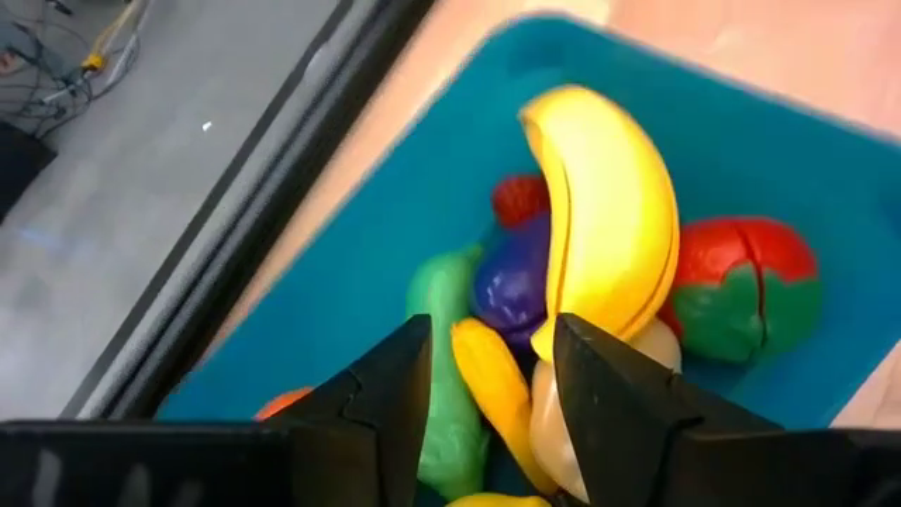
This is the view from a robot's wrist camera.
Need depth of the yellow banana seen at (606, 211) from the camera. In inches, please.
4.7 inches
Which horizontal and vertical shift centers the end effector on the yellow banana seen at (606, 211)? In inches, please.
1.2 inches right, 1.0 inches up
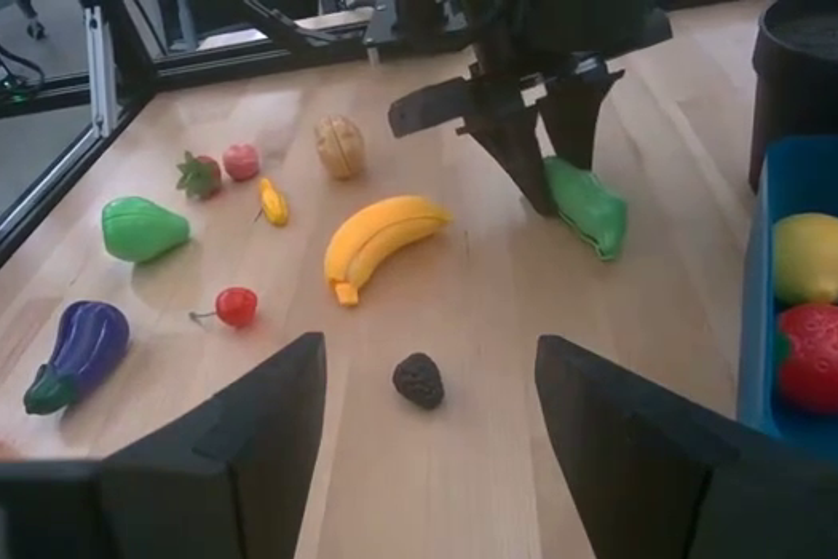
Need depth of the yellow lemon seen at (821, 257) from the camera. In inches, please.
9.2 inches
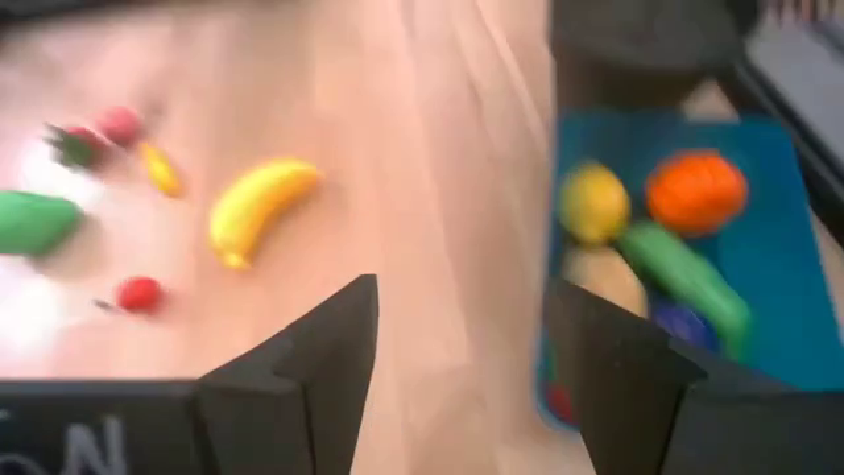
Need depth of the tupperware seen at (778, 277) from the camera. In inches, please.
8.8 inches
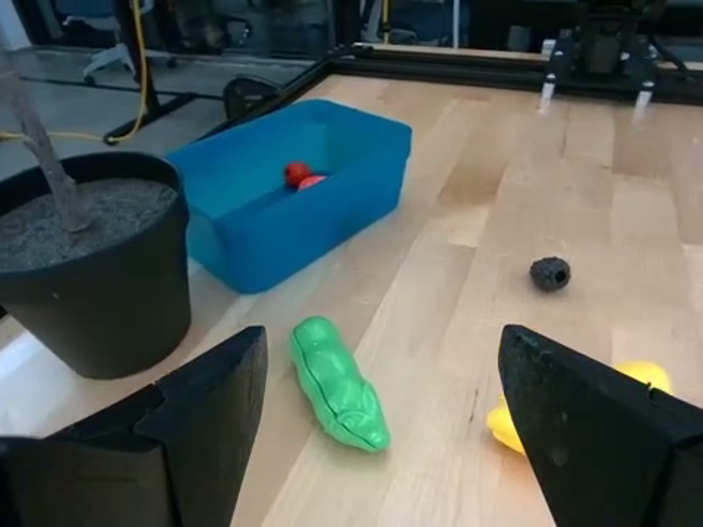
Need depth of the plant pot seen at (71, 264) from the camera. In inches, please.
8.2 inches
